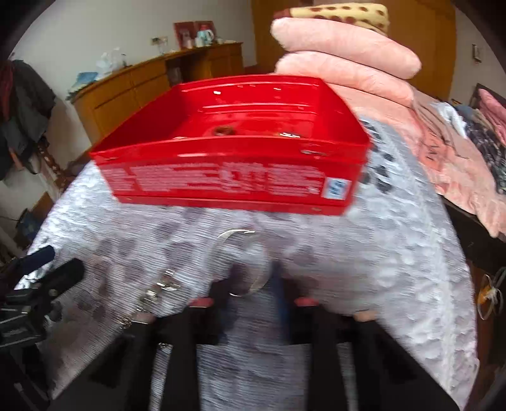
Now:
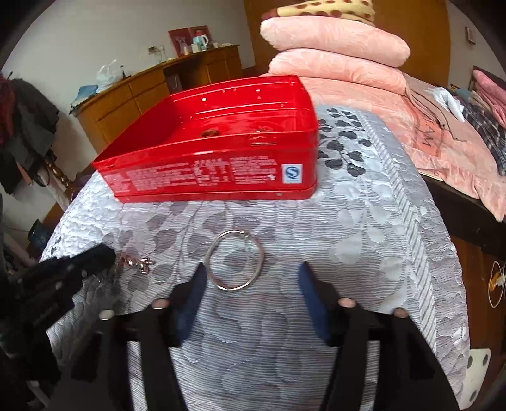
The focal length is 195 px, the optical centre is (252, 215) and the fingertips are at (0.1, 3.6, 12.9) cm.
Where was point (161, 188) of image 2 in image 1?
[174, 191]
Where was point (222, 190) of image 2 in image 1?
[251, 199]
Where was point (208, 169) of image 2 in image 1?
[241, 174]
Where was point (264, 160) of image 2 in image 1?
[310, 171]
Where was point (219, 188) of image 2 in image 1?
[247, 197]
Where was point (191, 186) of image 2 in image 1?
[213, 191]
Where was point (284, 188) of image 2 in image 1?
[323, 203]
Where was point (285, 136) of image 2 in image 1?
[341, 148]
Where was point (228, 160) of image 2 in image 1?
[268, 166]
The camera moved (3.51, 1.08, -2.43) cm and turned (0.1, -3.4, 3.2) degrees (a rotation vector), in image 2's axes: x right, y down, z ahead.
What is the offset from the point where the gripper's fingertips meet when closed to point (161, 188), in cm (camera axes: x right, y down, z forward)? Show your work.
In image 1: (174, 191)
Lens distortion: too large to triangulate
Depth by eye: about 18.4 cm
Right of the camera: about -9.4 cm
Down from the camera: about -2.7 cm
From the fingertips = (right, down, depth) - fingertips = (-9.4, -2.7, 18.4) - (0.1, 3.6, 12.9) = (-9.5, -6.3, 5.5) cm
Between the fingers? no
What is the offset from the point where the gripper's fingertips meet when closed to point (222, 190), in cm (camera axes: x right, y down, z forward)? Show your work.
In image 1: (251, 199)
Lens distortion: small
With the camera's turn undone = (251, 199) rotated by (-0.1, 3.4, -3.2) degrees = (262, 199)
Shift in x = 262 - 222 = 40 px
Pixels from centre = 262 - 252 = 10 px
Depth = (focal length * move right - pixels from centre * move ahead) / shift = (195 * 3.51 - 10 * (-2.43)) / 40 = (684.45 - (-24.3)) / 40 = 708.75 / 40 = 17.7 cm
Right of the camera = (x - centre x) * depth / focal length = (222 - 252) * 17.7 / 195 = -2.7 cm
Down from the camera = (y - centre y) * depth / focal length = (190 - 215) * 17.7 / 195 = -2.3 cm
From the fingertips = (right, down, depth) - fingertips = (-2.7, -2.3, 17.7) - (0.1, 3.6, 12.9) = (-2.8, -5.9, 4.8) cm
Between the fingers? no
